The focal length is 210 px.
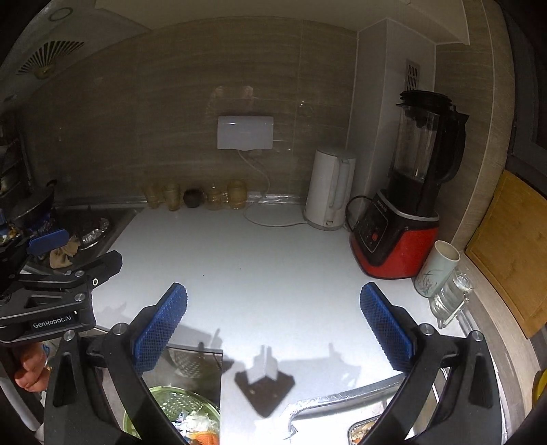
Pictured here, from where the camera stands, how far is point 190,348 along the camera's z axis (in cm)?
32.2

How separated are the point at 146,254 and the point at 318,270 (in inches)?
18.82

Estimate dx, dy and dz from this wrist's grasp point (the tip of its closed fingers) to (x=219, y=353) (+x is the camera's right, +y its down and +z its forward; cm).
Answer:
(-9.7, 19.6, 19.3)

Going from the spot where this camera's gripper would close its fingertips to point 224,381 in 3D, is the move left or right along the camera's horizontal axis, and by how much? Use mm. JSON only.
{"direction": "left", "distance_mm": 82}

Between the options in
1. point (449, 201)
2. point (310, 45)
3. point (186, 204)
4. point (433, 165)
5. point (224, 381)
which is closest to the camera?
point (224, 381)

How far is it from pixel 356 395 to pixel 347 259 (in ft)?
1.225

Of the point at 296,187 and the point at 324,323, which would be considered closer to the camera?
the point at 324,323

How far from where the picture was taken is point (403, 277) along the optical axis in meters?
0.487

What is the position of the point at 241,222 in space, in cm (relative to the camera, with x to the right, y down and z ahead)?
(-10.2, -0.9, 69.0)

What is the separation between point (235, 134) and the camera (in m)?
0.636

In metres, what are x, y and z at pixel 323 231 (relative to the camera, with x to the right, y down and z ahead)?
(0.163, 0.022, 0.674)

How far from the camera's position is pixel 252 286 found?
0.468m

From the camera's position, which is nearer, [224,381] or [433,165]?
[224,381]

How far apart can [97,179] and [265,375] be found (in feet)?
3.280

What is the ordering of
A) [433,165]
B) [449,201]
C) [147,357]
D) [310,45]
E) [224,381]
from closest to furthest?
[147,357] → [224,381] → [433,165] → [449,201] → [310,45]

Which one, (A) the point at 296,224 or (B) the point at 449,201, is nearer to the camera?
(B) the point at 449,201

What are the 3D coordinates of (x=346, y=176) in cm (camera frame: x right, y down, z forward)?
(19.6, -13.0, 52.8)

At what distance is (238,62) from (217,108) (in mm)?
183

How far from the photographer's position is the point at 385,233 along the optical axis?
45.8 centimetres

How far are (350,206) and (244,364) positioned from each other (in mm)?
574

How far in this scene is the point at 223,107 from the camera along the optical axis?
0.623m

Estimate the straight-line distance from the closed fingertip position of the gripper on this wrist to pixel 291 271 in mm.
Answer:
398

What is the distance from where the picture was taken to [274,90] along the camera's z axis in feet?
1.981

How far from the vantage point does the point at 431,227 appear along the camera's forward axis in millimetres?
416

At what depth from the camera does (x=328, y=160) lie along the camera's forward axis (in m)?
0.573

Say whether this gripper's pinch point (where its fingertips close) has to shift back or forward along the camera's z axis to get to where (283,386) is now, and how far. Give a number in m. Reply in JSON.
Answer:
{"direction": "forward", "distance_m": 0.146}

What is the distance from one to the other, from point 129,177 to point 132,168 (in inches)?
1.82
